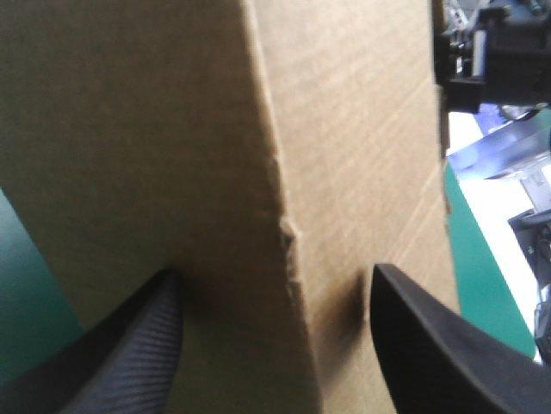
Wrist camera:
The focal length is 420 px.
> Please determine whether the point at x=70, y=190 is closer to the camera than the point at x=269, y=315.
nope
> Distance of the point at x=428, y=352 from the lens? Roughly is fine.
~8 cm
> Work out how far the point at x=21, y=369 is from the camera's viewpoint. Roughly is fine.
~30 cm
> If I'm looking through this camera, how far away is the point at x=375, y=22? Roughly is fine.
~13 cm
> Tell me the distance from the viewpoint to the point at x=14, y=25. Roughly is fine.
~11 cm
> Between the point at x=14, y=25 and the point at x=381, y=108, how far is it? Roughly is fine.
~11 cm
